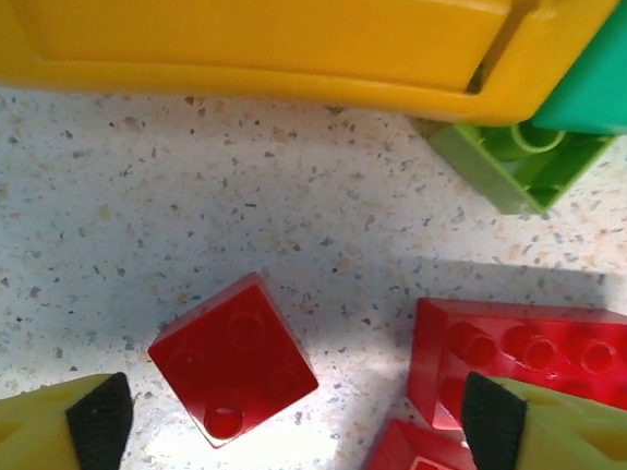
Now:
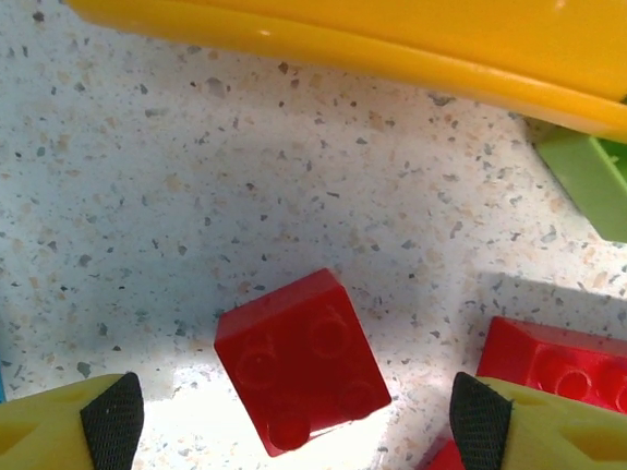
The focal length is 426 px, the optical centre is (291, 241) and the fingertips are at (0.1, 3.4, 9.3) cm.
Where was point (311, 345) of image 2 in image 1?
[231, 340]
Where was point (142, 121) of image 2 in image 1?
[71, 163]
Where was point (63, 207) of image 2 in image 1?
[11, 247]
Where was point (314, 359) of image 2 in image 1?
[238, 353]
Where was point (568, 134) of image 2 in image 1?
[442, 125]
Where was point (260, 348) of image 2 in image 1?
[185, 349]
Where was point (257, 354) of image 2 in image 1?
[184, 355]
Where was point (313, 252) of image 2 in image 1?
[240, 259]
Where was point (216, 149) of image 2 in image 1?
[139, 179]
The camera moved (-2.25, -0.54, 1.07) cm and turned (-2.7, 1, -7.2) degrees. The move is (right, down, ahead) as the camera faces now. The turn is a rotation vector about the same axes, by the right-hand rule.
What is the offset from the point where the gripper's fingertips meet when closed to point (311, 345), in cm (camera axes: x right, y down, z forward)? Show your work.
Same point in image 1: (231, 340)
Lens distortion: small
Without the rotation = (231, 340) rotated by (2.7, -1, 7.2) degrees = (213, 311)
Shift in x = 213 - 311 = -98 px
Pixels from centre = 213 - 291 = -78 px
Depth = (focal length * move right - pixels from centre * move ahead) / shift = (426 * (-2.25) - (-78) * 1.07) / (-98) = (-958.5 - (-83.46)) / (-98) = -875.04 / (-98) = 8.9 cm
Right of the camera = (x - centre x) * depth / focal length = (311 - 291) * 8.9 / 426 = 0.4 cm
Down from the camera = (y - centre y) * depth / focal length = (345 - 241) * 8.9 / 426 = 2.2 cm
Offset = (right, down, depth) - fingertips = (0.4, 2.2, 8.9) - (0.1, 3.4, 9.3) = (0.3, -1.2, -0.4) cm
Between the fingers? maybe
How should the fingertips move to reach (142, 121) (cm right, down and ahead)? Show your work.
Same point in image 1: (71, 163)
Lens distortion: small
Without the rotation = (71, 163) rotated by (2.7, -1, 7.2) degrees = (72, 113)
Shift in x = 72 - 142 = -70 px
Pixels from centre = 72 - 291 = -219 px
Depth = (focal length * move right - pixels from centre * move ahead) / shift = (426 * (-2.25) - (-219) * 1.07) / (-70) = (-958.5 - (-234.33)) / (-70) = -724.17 / (-70) = 10.3 cm
Right of the camera = (x - centre x) * depth / focal length = (142 - 291) * 10.3 / 426 = -3.6 cm
Down from the camera = (y - centre y) * depth / focal length = (121 - 241) * 10.3 / 426 = -2.9 cm
Offset = (right, down, depth) - fingertips = (-3.6, -2.9, 10.3) - (0.1, 3.4, 9.3) = (-3.7, -6.3, 1.0) cm
Between the fingers? no
